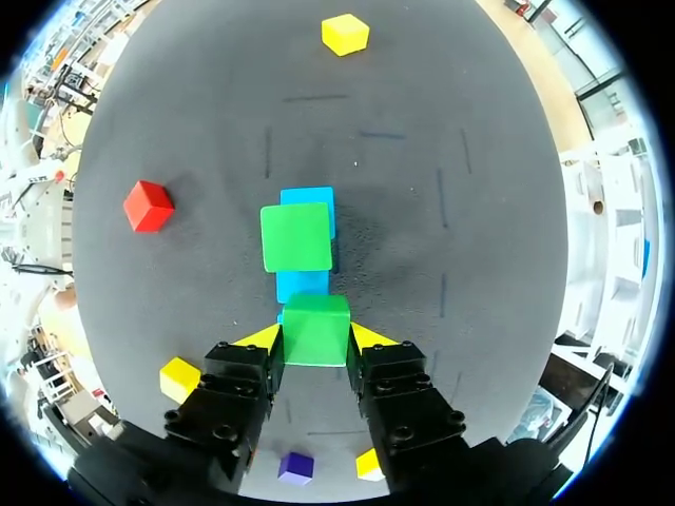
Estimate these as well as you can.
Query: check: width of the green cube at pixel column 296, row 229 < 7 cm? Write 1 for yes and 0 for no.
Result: 1
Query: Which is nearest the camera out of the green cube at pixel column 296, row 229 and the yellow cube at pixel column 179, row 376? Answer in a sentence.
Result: Comparing how far the green cube at pixel column 296, row 229 and the yellow cube at pixel column 179, row 376 are from the camera, the nearer is the green cube.
